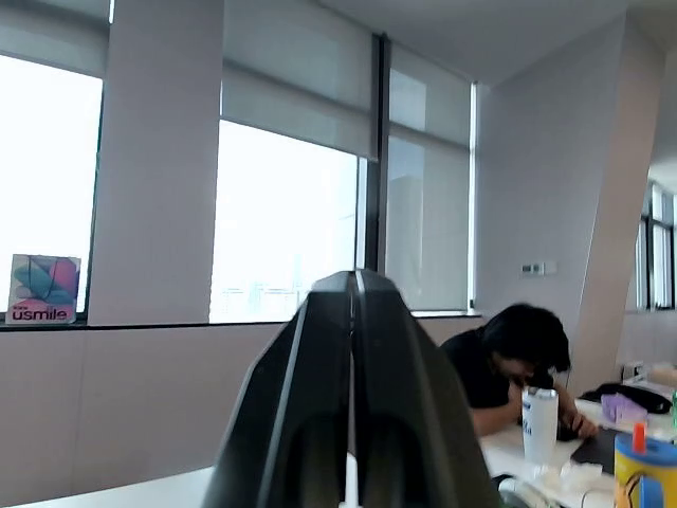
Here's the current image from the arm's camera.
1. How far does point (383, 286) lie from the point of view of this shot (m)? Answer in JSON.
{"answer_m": 0.08}
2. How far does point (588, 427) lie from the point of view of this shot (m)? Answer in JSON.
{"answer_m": 0.96}
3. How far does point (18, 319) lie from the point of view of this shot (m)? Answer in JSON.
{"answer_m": 1.27}
